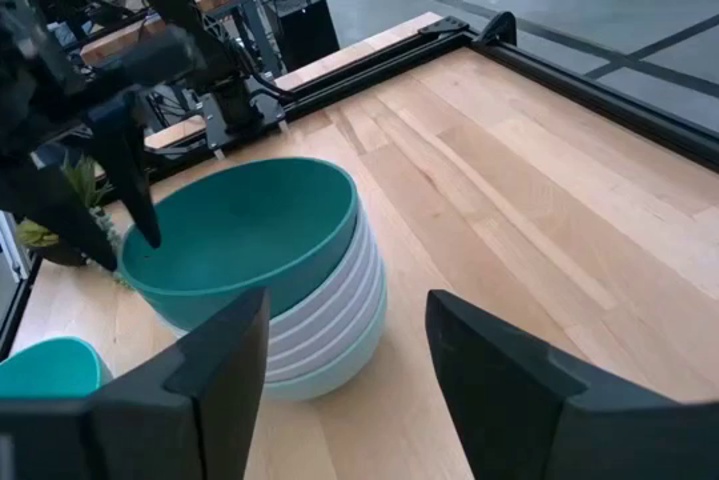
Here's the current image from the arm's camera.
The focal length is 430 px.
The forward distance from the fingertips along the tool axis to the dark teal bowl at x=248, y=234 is 8.2 inches.
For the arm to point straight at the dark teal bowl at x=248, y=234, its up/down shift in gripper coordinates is 2.1 inches down.
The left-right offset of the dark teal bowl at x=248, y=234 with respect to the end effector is 2.4 inches left.
